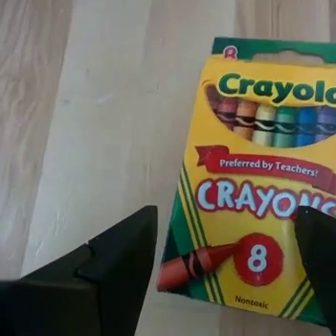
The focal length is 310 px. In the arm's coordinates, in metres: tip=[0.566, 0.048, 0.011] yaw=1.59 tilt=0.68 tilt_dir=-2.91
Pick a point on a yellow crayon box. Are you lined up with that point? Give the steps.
Yellow crayon box: pixel (283, 164)
Spot straight below the gripper: (228, 219)
Offset right in the picture: about 0.021 m
Offset up in the picture: about 0.020 m
Picture right, in the arm's axes = (cos(yaw), sin(yaw)) = (cos(1.59), sin(1.59)) = (-0.019, 1.000)
Picture up, in the arm's axes = (-sin(yaw), cos(yaw)) = (-1.000, -0.019)
Move = offset right * picture right + offset up * picture up = 0.021 * (-0.019, 1.000) + 0.020 * (-1.000, -0.019) = (-0.020, 0.021) m
Target = tip + move = (0.566, 0.048) + (-0.020, 0.021) = (0.546, 0.069) m
Length of the move = sqrt((-0.020)^2 + 0.021^2) = 0.029 m
Lined up (within 0.02 m)? 0.029 >= 0.02, so no
